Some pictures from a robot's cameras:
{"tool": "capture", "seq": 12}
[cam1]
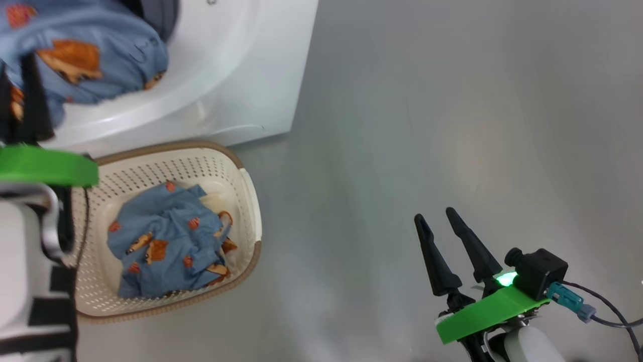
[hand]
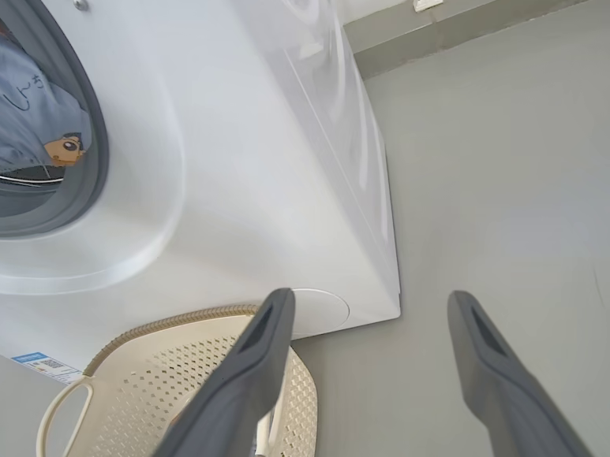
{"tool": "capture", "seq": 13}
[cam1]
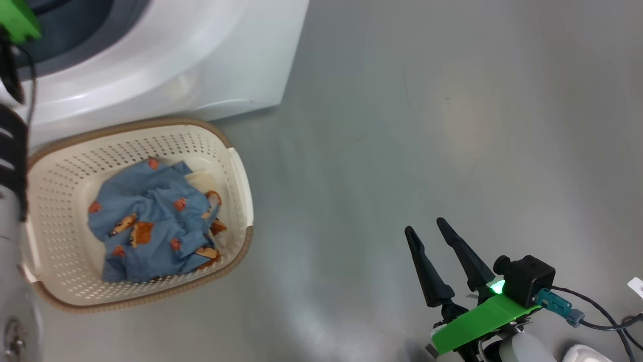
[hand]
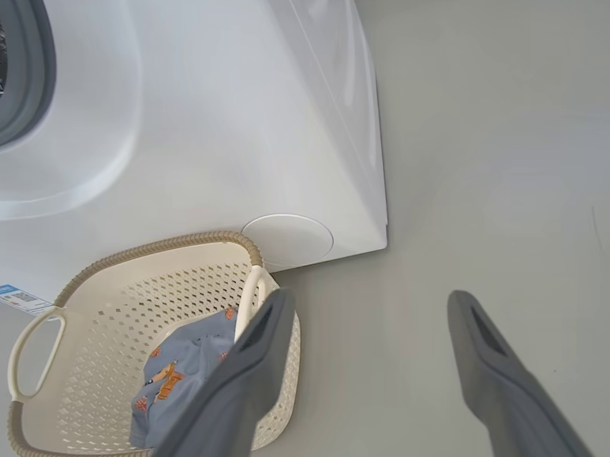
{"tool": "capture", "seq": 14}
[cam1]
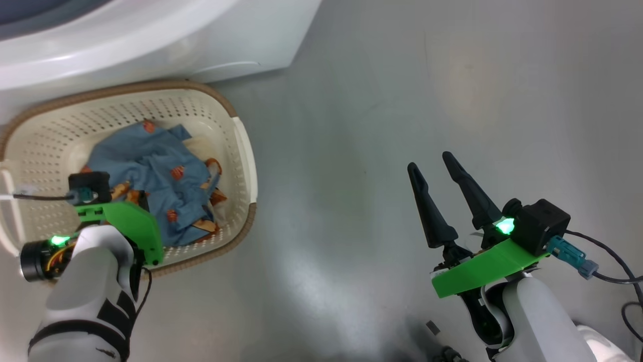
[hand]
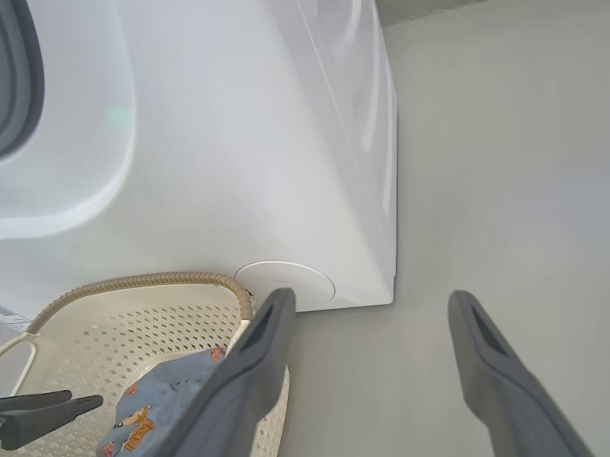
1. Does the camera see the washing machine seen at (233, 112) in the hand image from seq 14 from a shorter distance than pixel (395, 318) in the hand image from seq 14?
Yes
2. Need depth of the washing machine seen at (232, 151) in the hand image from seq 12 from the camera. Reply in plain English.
Around 0.314 metres.
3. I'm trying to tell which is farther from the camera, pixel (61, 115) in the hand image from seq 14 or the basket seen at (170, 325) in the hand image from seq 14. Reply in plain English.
The basket seen at (170, 325) in the hand image from seq 14, I'd say.
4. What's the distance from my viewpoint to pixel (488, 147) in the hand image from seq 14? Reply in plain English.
It's 0.509 metres away.
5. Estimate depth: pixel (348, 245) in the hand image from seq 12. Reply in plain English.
0.382 metres.
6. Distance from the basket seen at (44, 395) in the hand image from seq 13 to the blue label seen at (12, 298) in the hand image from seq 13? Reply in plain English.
The distance is about 0.222 metres.
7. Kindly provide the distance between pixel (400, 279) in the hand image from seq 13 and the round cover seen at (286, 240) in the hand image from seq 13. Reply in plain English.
It's about 0.140 metres.
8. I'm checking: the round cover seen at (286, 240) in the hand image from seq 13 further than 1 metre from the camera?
No
